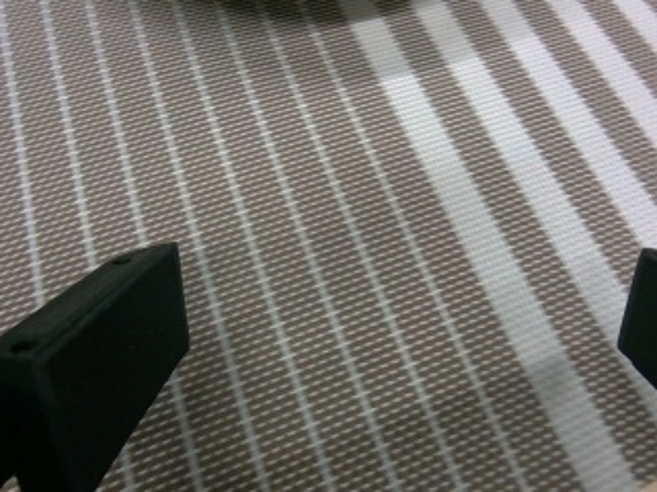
viewer distance to the woven striped placemat @ column 337, row 206:
12 cm
the spot at pixel column 247, row 230 camera depth:
12 cm
the spot at pixel column 72, row 310 depth estimate:
6 cm
the spot at pixel column 567, row 93 depth from viewpoint:
13 cm
deeper of the spot at pixel column 165, row 302 and the spot at pixel column 512, row 136:
the spot at pixel column 512, row 136
depth to the spot at pixel column 442, row 181:
12 cm
3D dist the woven striped placemat @ column 337, row 206 to the spot at pixel column 567, row 93:
8 cm
range to the spot at pixel column 300, row 347:
10 cm
